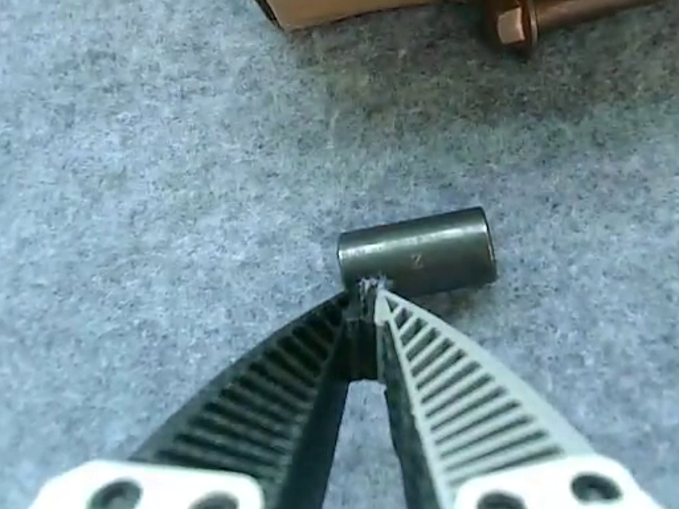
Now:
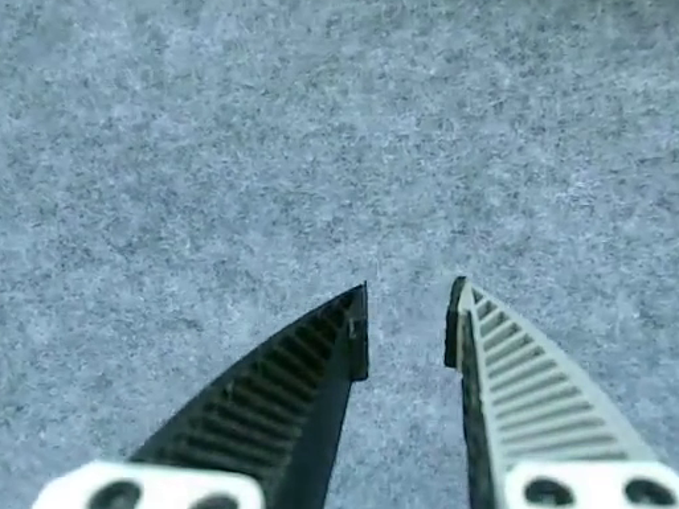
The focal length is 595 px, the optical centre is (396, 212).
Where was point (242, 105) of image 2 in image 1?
[33, 306]
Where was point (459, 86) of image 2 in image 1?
[275, 270]
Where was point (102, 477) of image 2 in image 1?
on the gripper
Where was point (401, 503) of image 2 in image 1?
out of view
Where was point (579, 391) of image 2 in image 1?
on the gripper
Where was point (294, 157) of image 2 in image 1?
[85, 364]
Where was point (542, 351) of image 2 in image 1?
on the gripper
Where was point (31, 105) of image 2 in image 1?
out of view
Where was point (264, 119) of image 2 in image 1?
[55, 321]
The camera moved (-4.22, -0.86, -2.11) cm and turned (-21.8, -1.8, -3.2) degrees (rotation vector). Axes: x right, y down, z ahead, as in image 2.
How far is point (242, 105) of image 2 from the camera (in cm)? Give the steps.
In image 1: (33, 306)
Lens distortion: small
With the camera's turn undone = (33, 306) rotated by (21.8, 1.8, 3.2) degrees = (53, 57)
Parallax in x = 53 - 242 = -189 px
Pixels from centre = 53 - 396 = -343 px
Depth = (focal length × move right - pixels from centre × move ahead) / parallax = (595 × (-4.22) - (-343) × (-2.11)) / (-189) = (-2510.9 - 723.73) / (-189) = -3234.63 / (-189) = 17.1 cm
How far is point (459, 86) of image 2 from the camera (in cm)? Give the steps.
In image 1: (275, 270)
Lens distortion: small
With the camera's turn undone = (275, 270) rotated by (21.8, 1.8, 3.2) degrees = (294, 32)
Parallax in x = 294 - 459 = -165 px
Pixels from centre = 294 - 396 = -102 px
Depth = (focal length × move right - pixels from centre × move ahead) / parallax = (595 × (-4.22) - (-102) × (-2.11)) / (-165) = (-2510.9 - 215.22) / (-165) = -2726.12 / (-165) = 16.5 cm
